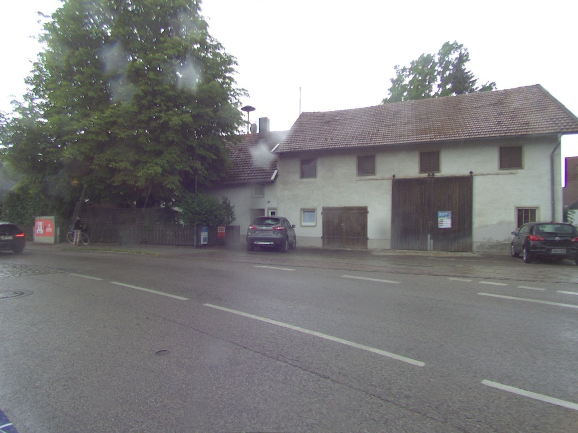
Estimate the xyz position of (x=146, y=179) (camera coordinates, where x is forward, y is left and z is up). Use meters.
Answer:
(15.44, 6.28, 1.61)

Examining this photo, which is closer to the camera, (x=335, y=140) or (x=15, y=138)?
(x=15, y=138)

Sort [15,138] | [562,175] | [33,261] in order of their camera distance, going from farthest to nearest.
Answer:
[562,175] → [15,138] → [33,261]

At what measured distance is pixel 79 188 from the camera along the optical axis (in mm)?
17594

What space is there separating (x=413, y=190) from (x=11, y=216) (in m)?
24.3

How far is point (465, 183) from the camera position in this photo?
17.9 metres

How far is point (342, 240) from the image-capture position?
772 inches

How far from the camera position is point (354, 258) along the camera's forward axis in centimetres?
1372

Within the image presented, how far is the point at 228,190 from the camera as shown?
21841mm

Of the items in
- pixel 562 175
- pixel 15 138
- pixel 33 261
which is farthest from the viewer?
pixel 562 175

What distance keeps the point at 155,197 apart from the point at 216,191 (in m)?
5.21

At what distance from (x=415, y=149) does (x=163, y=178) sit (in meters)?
12.4

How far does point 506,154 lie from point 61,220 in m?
23.6

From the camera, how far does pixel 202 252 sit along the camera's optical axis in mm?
15580

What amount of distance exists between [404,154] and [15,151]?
1858 cm

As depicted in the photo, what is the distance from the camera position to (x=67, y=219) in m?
20.8

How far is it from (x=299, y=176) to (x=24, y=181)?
48.4ft

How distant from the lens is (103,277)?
8968mm

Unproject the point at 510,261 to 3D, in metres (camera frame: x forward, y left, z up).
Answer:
(13.72, -7.98, -1.58)

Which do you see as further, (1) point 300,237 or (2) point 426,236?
(1) point 300,237

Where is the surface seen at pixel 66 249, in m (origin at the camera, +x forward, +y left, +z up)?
(17.83, 11.50, -1.66)

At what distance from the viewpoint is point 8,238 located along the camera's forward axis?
13544mm

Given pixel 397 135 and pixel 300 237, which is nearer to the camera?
pixel 397 135
